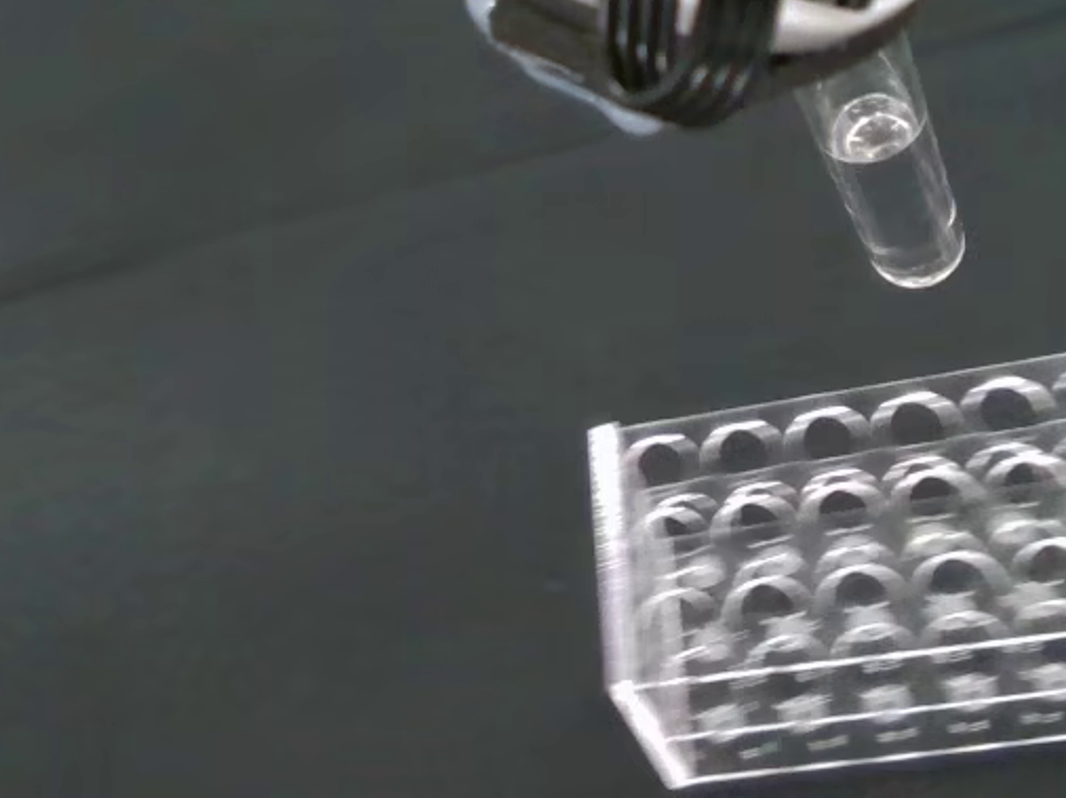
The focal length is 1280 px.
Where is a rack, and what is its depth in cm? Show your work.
Position in the image: (921, 548)
Endpoints: (895, 384), (940, 756)
Size in the image = sqrt((940 - 895)^2 + (756 - 384)^2) = 375 px
True size ≈ 11.3 cm
Depth = focal length * true size / size in the image = 1280 * 11.3 / 375 = 38.6 cm
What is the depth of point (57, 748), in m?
0.446
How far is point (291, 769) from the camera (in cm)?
41.7
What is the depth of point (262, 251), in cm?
57.4
